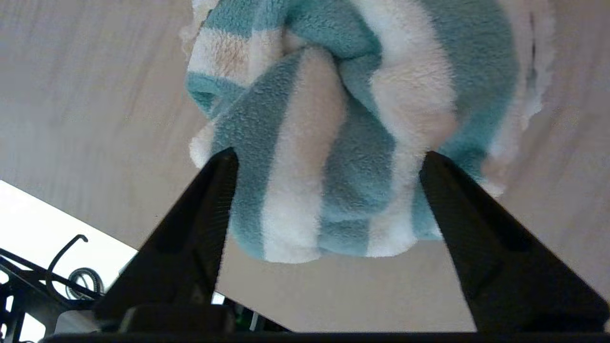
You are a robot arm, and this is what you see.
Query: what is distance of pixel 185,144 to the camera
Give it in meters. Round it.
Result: Approx. 0.24 meters.
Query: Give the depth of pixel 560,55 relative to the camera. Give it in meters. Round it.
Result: Approx. 0.18 meters.
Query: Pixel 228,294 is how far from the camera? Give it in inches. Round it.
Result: Approx. 10 inches.
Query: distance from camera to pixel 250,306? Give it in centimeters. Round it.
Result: Approx. 23 centimeters.
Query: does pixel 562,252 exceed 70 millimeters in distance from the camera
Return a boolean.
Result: True
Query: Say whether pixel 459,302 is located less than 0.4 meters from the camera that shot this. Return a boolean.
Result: True
